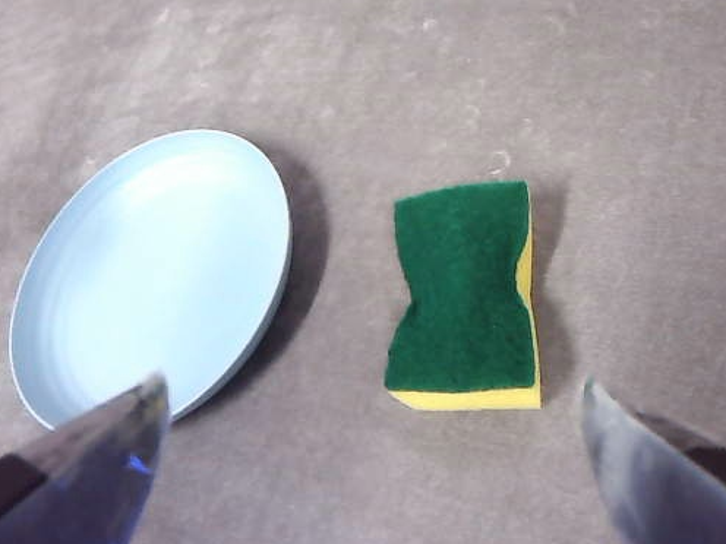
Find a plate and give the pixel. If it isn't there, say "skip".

152,271

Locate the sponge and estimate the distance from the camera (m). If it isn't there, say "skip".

466,293, 0.30 m

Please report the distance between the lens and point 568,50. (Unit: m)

Maybe 0.36 m.

